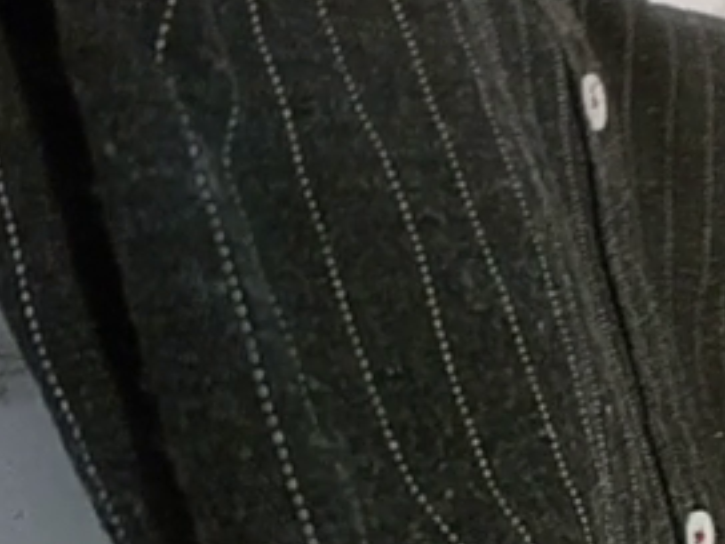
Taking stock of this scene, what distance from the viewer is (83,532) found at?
17.9 centimetres

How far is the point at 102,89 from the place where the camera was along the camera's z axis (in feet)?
0.30

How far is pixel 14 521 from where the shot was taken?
0.17 m

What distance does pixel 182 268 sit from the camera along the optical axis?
0.09 m

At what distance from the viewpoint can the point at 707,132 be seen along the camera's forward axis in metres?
0.23

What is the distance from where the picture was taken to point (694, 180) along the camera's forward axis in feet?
0.74

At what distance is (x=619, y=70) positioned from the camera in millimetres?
208

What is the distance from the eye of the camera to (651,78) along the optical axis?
213mm
